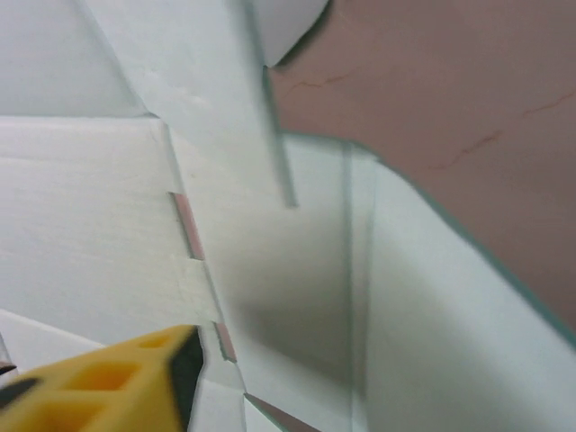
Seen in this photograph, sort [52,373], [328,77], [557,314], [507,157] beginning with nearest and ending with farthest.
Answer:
[52,373] < [557,314] < [507,157] < [328,77]

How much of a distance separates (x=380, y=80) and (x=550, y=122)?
109 mm

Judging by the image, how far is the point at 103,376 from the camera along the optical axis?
69mm

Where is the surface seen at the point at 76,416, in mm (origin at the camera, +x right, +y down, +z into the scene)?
(-35, 34, 59)

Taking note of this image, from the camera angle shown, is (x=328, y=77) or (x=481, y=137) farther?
(x=328, y=77)

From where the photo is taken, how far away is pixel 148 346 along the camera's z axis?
0.077 m

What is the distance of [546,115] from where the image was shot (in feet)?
0.476

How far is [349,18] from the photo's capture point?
272 millimetres

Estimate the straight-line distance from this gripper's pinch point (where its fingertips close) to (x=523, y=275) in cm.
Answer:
10.1

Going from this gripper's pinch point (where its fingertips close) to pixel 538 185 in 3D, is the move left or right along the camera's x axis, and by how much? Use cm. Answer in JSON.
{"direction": "right", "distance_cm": 10.0}

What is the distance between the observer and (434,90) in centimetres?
19.3

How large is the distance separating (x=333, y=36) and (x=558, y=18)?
164 millimetres

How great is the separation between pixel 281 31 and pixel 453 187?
264 mm

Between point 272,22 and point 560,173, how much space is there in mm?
329

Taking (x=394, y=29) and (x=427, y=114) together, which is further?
(x=394, y=29)

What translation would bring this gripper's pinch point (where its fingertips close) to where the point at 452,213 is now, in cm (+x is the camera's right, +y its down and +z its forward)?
(7.7, -3.5, 7.2)

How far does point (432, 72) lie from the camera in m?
0.197

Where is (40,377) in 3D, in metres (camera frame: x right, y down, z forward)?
(-0.045, 0.030, 0.064)

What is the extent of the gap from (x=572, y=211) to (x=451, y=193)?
49mm

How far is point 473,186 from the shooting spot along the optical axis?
0.530 ft

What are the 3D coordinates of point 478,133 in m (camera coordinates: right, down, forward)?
(0.091, -0.039, 0.166)

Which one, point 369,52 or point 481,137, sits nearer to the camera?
point 481,137

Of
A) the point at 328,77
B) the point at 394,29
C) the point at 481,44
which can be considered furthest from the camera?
the point at 328,77

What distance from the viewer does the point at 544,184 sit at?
139 mm

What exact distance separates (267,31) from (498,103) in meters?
0.284

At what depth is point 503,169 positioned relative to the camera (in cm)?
15.3

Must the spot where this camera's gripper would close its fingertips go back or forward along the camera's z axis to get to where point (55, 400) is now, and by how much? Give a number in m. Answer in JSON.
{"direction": "back", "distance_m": 0.037}
